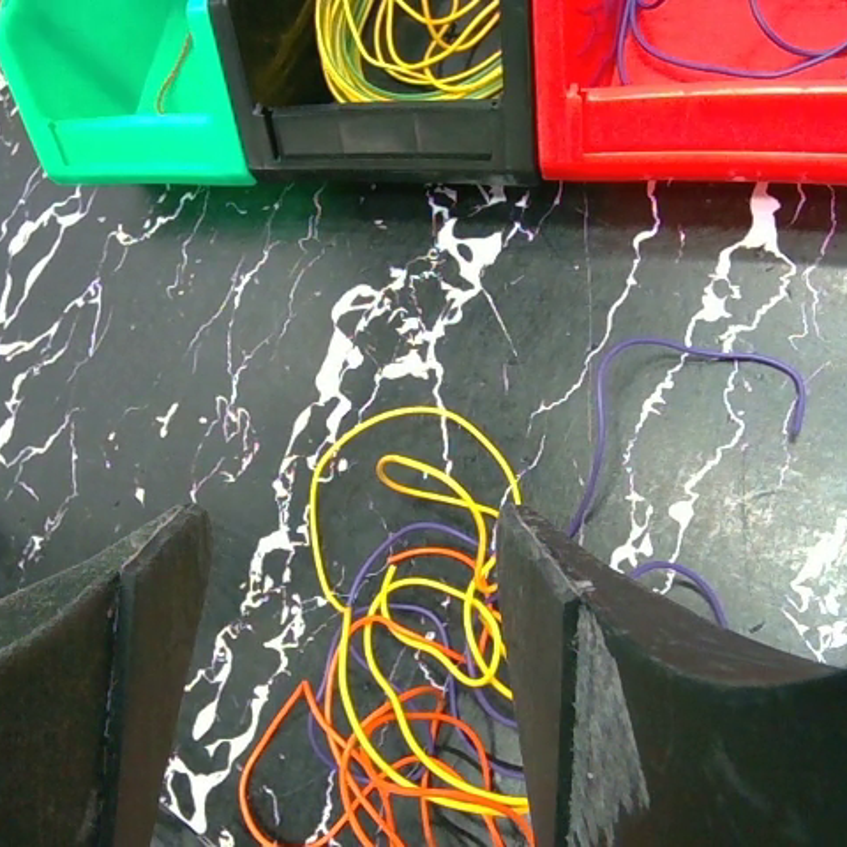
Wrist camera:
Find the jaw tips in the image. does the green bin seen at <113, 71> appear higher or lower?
higher
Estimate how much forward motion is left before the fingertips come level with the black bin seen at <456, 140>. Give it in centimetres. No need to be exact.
17
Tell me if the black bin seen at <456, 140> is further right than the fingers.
yes
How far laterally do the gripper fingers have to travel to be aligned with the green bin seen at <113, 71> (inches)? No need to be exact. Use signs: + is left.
5
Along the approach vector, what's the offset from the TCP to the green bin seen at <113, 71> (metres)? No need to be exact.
0.30
